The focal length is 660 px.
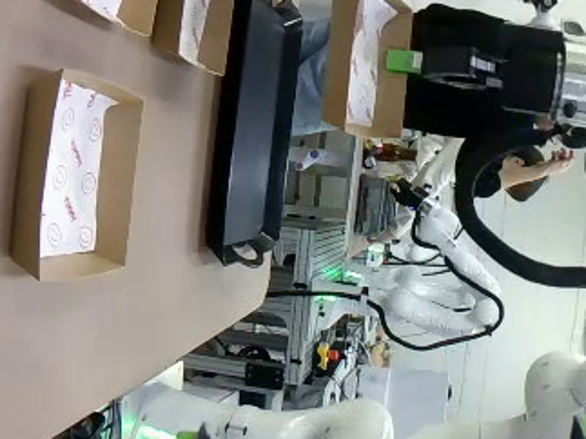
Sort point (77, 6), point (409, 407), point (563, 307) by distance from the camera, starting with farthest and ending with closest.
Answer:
point (563, 307)
point (409, 407)
point (77, 6)

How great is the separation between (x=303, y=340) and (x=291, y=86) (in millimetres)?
1658

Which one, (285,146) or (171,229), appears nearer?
(171,229)

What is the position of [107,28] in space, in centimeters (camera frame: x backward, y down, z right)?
(-52.2, -15.8, -15.8)

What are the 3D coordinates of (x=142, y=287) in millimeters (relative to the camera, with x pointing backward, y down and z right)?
(-649, 68, -152)

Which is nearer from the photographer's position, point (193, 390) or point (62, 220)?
point (62, 220)

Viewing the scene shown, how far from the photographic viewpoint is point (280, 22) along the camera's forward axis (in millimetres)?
1010

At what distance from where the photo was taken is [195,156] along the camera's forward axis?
0.75 meters

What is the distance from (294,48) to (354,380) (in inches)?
88.16

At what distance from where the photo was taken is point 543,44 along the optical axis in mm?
605

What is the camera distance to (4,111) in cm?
40.6

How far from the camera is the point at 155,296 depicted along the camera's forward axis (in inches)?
26.79

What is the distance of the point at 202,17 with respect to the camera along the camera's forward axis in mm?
709

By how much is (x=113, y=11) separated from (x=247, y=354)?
2265 mm

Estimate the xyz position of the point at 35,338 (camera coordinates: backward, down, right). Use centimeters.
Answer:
(-46.6, 8.8, -19.6)

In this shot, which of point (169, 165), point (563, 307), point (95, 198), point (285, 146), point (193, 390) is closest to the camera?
point (95, 198)

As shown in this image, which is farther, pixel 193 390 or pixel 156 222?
pixel 193 390

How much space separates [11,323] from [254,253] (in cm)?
56.0

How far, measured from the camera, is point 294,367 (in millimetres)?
2591

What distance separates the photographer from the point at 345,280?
2.99 m

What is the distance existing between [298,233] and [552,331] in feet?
9.27

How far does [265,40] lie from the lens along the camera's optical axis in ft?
3.07

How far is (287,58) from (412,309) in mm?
1741
